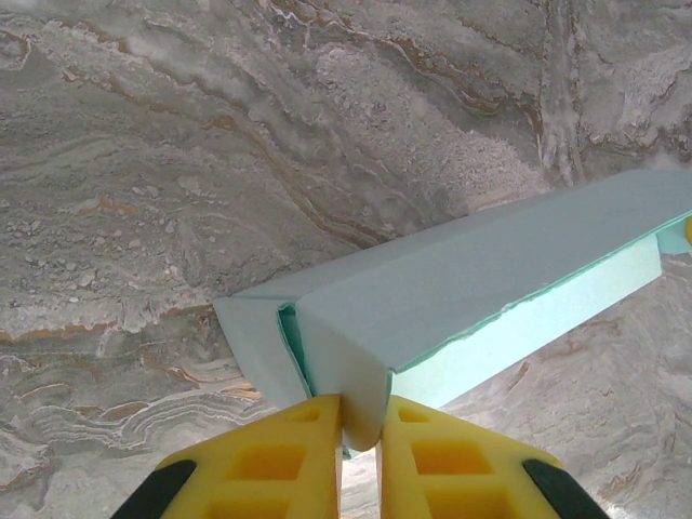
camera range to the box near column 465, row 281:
3.9 inches
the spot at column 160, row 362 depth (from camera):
7.1 inches
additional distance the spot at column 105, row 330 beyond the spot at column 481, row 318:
3.4 inches
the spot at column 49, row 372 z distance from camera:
6.4 inches
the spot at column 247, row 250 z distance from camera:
7.8 inches
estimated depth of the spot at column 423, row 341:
3.1 inches
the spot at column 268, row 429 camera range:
2.9 inches
